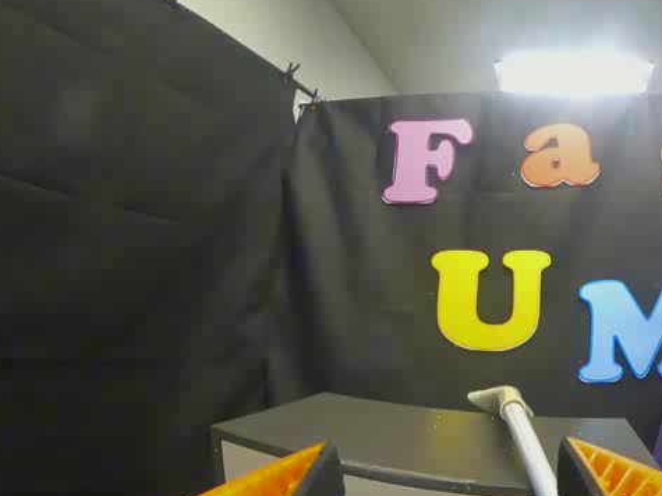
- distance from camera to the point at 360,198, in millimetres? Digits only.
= 1288
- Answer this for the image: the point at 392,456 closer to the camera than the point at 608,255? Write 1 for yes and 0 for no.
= 1
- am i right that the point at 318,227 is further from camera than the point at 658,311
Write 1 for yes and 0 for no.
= 1
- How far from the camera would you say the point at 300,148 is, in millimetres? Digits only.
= 1374
